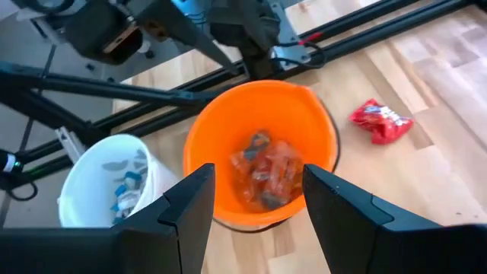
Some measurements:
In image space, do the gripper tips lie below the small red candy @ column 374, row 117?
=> Yes.
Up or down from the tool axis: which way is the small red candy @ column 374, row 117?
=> In the end effector's frame, the vertical direction toward the small red candy @ column 374, row 117 is down.
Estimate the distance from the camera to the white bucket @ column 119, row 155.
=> It's roughly 39.7 cm from the lens.
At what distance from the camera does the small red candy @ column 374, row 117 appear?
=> The camera is 34.5 cm from the small red candy @ column 374, row 117.
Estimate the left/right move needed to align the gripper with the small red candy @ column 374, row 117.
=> 17.6 cm to the right, roughly.
